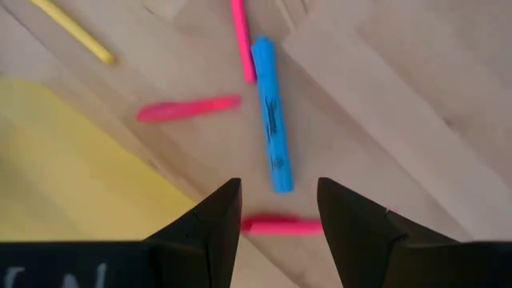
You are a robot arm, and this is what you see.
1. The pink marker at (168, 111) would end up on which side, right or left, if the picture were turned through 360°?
Left.
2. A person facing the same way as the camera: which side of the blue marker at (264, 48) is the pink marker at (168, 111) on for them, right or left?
Left.
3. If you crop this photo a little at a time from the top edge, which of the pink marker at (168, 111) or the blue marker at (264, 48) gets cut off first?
The blue marker.
